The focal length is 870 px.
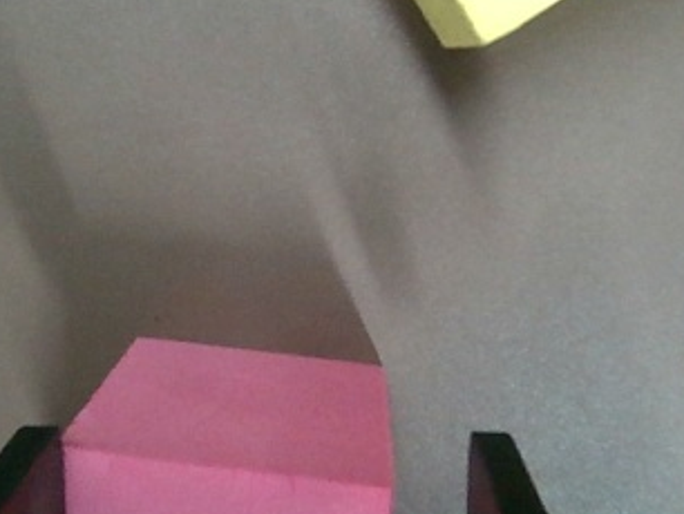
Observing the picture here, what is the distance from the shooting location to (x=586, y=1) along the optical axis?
0.188 metres

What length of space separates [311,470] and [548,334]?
79 millimetres

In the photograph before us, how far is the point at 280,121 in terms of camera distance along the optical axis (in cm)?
19.6

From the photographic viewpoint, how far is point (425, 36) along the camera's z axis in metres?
0.191

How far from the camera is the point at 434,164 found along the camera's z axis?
198 millimetres

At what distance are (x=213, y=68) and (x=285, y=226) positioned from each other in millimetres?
40

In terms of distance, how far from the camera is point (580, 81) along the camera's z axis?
0.192 metres

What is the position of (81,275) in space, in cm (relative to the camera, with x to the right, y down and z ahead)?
(-6.2, 0.4, 20.7)

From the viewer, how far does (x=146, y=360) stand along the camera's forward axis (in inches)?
7.68

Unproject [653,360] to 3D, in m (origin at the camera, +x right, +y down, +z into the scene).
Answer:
(0.073, 0.024, 0.208)

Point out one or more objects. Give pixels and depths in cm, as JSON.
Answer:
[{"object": "red block", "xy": [229, 510], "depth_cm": 15.1}]

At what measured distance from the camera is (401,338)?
208mm

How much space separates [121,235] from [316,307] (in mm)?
49

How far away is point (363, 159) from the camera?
198 millimetres

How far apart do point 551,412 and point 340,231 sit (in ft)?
0.218

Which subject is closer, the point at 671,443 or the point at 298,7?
the point at 298,7

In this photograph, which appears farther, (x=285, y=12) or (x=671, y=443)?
(x=671, y=443)
